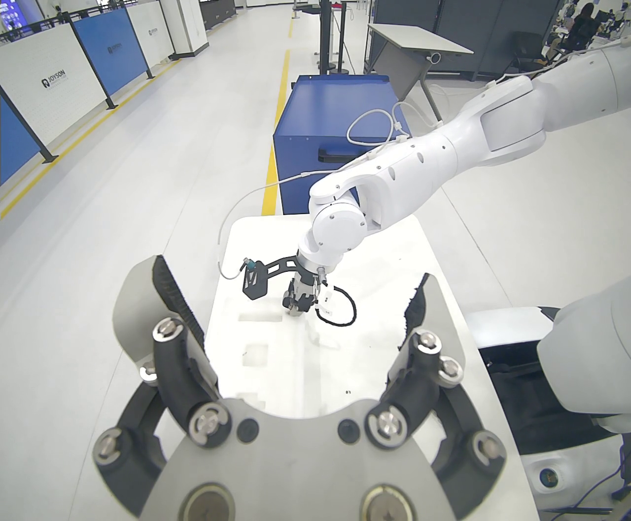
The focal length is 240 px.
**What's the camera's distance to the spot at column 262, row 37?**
522 cm

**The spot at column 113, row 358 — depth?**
109 cm

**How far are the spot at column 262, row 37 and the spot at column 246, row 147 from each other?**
513 cm

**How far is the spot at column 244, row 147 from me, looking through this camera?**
228 cm

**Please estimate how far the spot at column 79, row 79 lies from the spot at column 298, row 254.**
429 cm

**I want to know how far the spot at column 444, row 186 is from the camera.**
185 cm

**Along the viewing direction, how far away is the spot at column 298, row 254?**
40 cm

